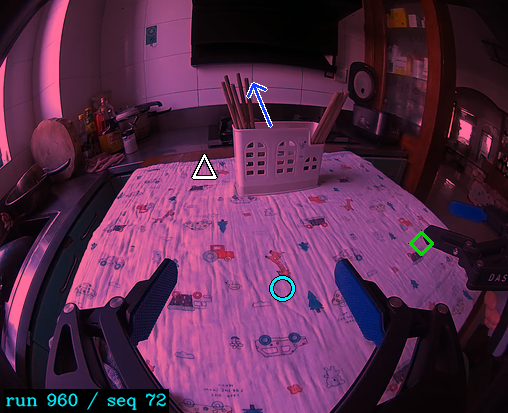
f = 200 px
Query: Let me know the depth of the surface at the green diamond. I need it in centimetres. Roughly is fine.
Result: 28 cm.
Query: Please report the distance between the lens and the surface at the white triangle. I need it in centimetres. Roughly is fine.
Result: 54 cm.
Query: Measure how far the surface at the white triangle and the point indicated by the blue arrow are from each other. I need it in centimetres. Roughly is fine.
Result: 80 cm.
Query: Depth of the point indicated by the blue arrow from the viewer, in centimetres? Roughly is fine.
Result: 103 cm.
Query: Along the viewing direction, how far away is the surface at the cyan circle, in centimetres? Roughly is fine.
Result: 23 cm.
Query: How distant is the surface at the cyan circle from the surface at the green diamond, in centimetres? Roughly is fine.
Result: 30 cm.
